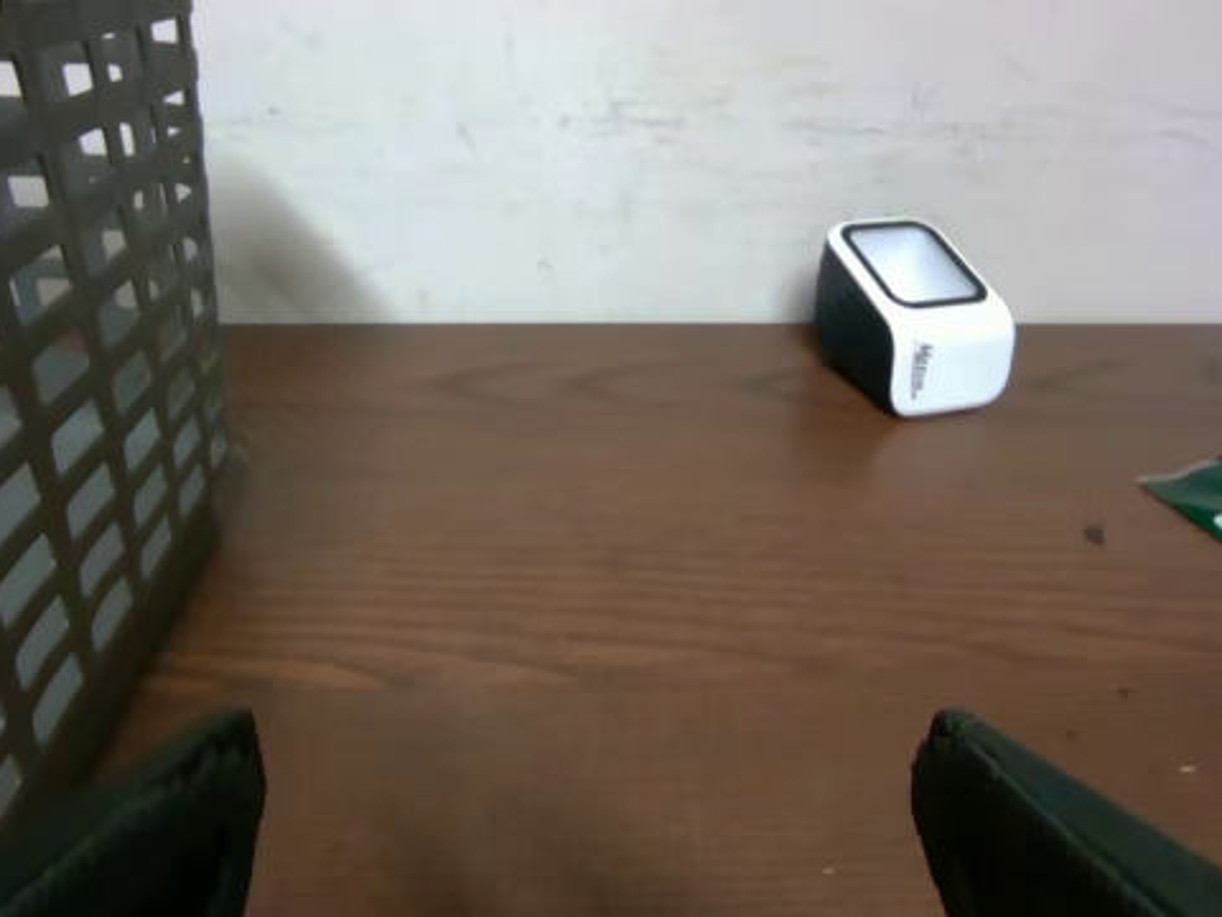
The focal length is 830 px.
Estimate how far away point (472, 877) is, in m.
0.254
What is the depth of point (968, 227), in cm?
60.5
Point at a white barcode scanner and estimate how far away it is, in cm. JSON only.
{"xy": [915, 322], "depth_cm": 48.5}
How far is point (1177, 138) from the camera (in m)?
0.581
